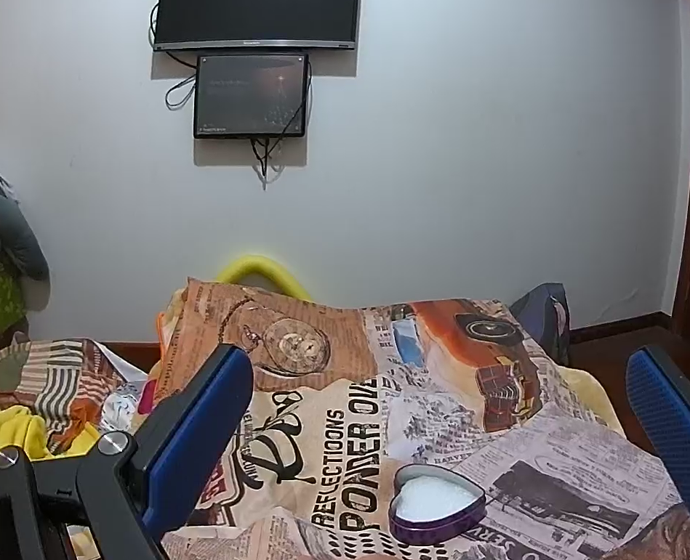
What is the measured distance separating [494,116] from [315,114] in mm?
699

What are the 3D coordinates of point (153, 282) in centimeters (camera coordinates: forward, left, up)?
(161.4, 74.5, -2.7)

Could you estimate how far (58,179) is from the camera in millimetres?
1445

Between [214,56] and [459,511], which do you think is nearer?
[459,511]

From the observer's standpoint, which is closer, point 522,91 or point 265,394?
point 265,394

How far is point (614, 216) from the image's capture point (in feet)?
5.93

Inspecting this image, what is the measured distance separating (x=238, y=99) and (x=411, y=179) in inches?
27.71

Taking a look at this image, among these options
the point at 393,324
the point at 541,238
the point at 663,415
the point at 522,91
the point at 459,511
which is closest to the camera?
the point at 663,415

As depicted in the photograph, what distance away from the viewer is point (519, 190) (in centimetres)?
170.2

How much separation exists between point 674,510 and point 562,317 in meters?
1.35

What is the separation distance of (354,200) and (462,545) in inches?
54.12

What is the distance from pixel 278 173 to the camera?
156.5 centimetres

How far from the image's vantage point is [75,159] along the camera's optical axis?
143.5 centimetres

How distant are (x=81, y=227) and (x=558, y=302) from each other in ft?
6.18

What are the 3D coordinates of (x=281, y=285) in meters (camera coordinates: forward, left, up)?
(1.650, 0.235, -0.021)

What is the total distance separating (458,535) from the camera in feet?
1.28

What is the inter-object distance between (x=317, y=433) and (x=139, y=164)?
4.332ft

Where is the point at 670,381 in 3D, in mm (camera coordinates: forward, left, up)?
(80, -72, -26)

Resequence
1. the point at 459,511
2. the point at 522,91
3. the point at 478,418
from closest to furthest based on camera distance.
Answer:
the point at 459,511 < the point at 478,418 < the point at 522,91

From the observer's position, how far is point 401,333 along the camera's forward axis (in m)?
0.99

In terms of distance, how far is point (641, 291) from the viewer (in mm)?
1975

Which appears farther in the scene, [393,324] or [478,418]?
[393,324]

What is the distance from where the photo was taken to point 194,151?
1.50 meters
